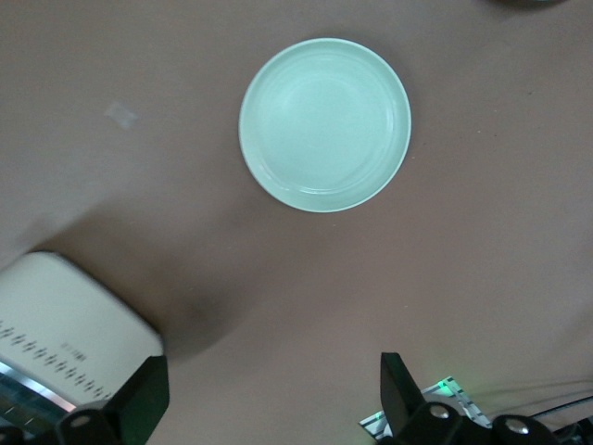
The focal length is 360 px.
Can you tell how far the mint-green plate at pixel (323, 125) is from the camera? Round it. ~17 inches
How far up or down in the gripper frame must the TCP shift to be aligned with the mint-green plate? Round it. up 6 inches
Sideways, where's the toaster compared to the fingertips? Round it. left 11 inches
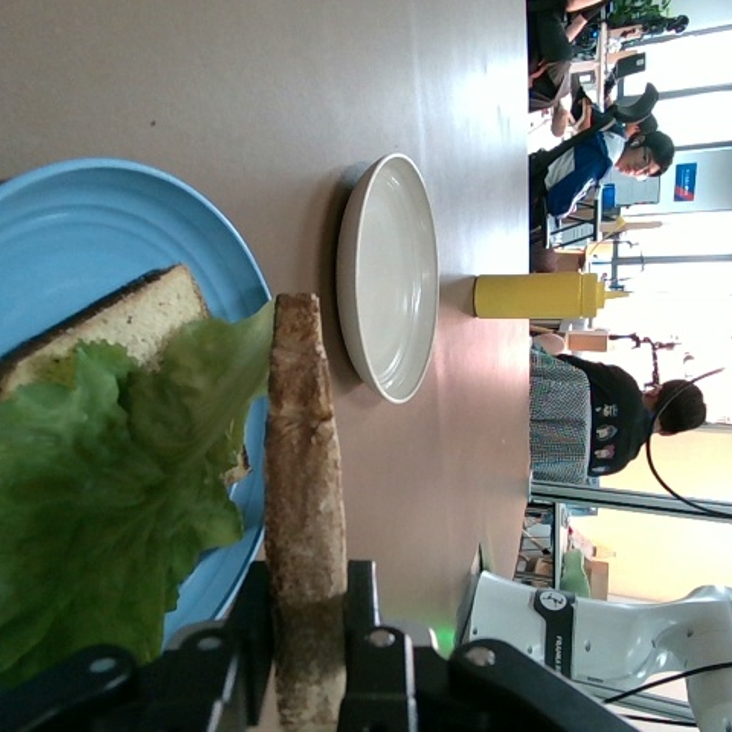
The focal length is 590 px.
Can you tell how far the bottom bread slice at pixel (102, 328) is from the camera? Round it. ~9 inches
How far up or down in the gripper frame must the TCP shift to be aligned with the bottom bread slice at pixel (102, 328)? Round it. up 3 inches
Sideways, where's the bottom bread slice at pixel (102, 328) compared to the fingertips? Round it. left 3 inches
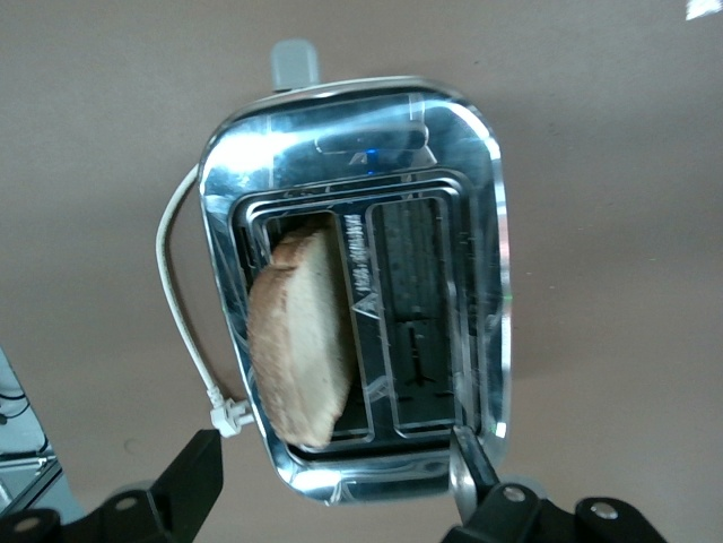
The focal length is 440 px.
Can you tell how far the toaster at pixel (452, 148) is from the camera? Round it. ~8 inches
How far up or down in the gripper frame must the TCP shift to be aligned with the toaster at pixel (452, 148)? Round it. up 5 inches
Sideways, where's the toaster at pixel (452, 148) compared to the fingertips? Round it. right 2 inches
